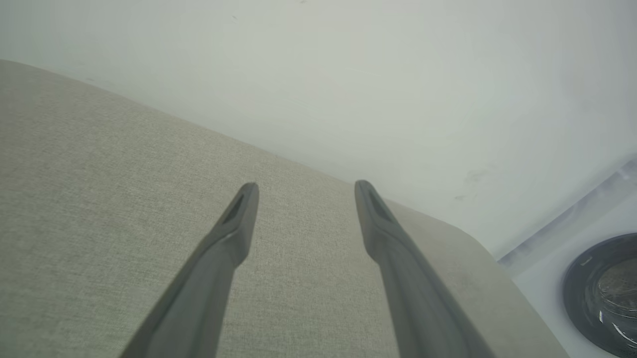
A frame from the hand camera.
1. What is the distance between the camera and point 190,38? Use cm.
Around 50.1 cm.
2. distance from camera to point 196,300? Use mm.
Maybe 60 mm.
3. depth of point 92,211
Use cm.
Somewhere near 20.3 cm.
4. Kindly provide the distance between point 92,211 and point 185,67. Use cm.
That's roughly 43.0 cm.
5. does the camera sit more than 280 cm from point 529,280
no
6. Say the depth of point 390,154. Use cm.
71.8 cm from the camera.
